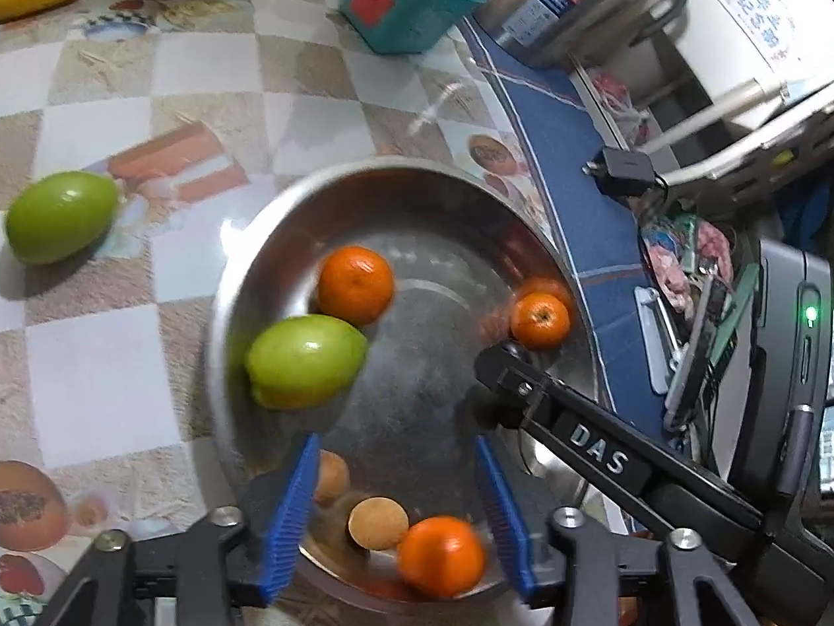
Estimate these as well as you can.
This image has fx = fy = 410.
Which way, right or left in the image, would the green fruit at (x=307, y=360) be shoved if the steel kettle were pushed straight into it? left
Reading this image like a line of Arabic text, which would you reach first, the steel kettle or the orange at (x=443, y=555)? the steel kettle
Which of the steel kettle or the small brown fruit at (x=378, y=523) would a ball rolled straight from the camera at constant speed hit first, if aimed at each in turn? the small brown fruit
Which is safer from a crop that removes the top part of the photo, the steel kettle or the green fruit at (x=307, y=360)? the green fruit
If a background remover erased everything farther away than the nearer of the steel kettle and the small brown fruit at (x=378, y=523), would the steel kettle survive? no
